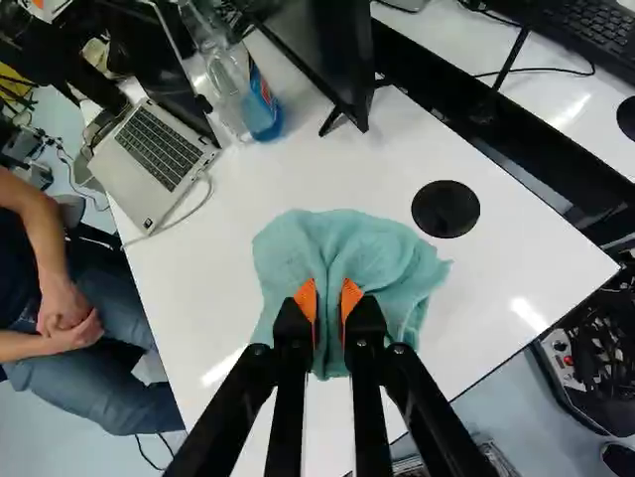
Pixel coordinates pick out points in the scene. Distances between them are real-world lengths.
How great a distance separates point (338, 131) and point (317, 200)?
0.133 meters

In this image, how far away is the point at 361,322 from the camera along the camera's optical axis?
127 millimetres

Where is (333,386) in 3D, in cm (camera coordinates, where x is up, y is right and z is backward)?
(-18.0, 0.9, -30.6)

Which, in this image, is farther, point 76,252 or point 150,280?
point 76,252

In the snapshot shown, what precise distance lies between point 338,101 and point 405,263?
0.958ft

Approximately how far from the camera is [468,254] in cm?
30.9

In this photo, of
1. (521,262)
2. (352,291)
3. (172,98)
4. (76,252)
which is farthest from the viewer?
(76,252)

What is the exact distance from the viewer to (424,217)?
337 millimetres

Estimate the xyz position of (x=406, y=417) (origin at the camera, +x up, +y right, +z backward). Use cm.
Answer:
(-8.0, 3.7, -11.0)

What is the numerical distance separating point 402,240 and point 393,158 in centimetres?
22.7

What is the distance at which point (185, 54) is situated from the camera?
33.3 centimetres

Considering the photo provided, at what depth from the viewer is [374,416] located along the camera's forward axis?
92 millimetres

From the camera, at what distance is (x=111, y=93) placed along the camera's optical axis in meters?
0.598

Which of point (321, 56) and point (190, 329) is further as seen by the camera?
point (190, 329)

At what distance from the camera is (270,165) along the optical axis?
16.98 inches

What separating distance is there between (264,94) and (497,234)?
0.405 meters

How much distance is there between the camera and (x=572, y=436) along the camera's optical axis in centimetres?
76.3

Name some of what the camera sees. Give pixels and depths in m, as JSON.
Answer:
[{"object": "desk", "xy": [525, 268], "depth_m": 0.288}]
